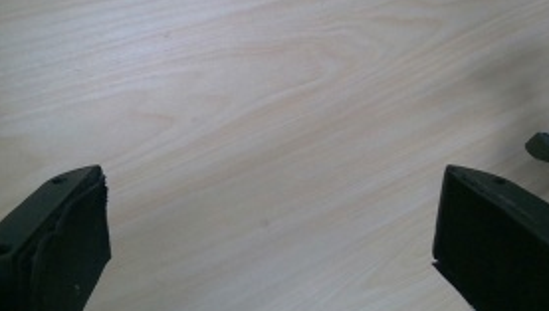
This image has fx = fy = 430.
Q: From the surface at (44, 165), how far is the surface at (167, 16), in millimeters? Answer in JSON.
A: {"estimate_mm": 116}
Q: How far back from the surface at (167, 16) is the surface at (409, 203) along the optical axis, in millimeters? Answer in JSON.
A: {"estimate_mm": 88}
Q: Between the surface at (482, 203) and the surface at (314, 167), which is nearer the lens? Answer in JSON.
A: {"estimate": "surface at (482, 203)"}
